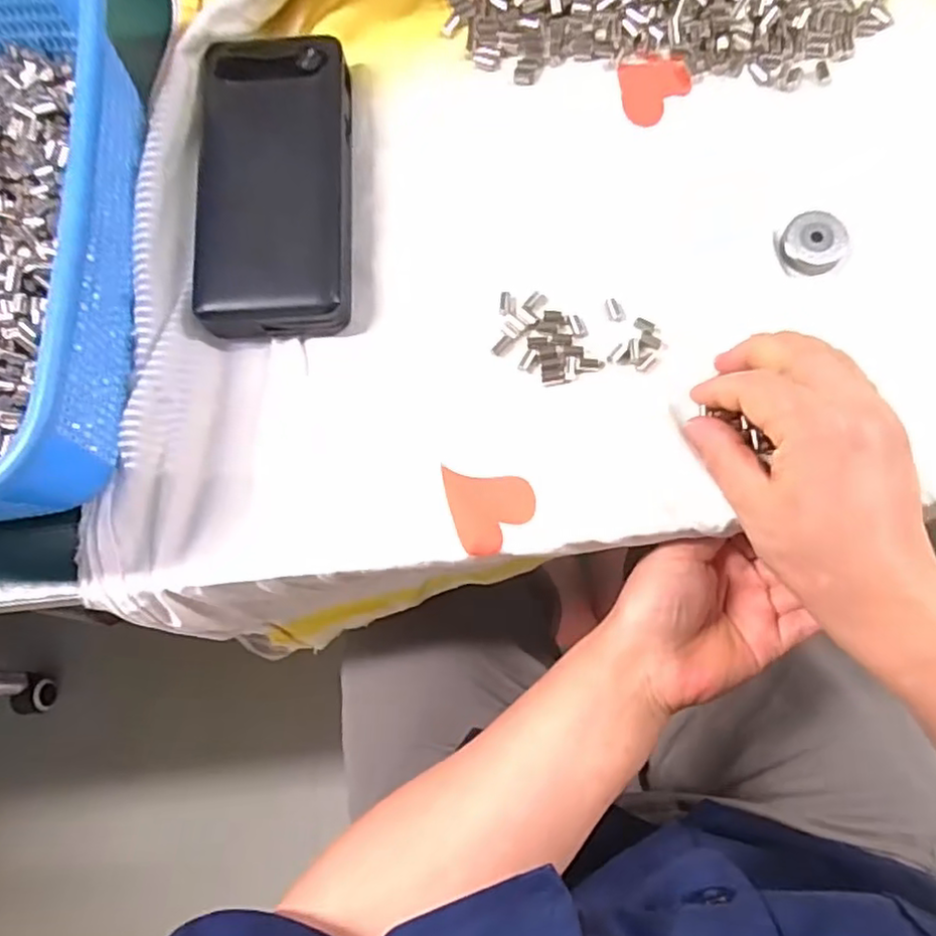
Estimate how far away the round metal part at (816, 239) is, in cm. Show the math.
Edges: (773, 244), (849, 244)
Physical span ≈ 3.7 cm
Span in the image = 849 - 773 = 76 px
Focal length ≈ 680 px
Distance from the camera = focal length * physical span / span in the image = 680 * 3.7 / 76 = 33.1 cm
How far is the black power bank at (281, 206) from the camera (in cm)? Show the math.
Edges: (268, 40), (268, 340)
Physical span ≈ 15.1 cm
Span in the image = 340 - 40 = 300 px
Distance from the camera = focal length * physical span / span in the image = 680 * 15.1 / 300 = 34.2 cm
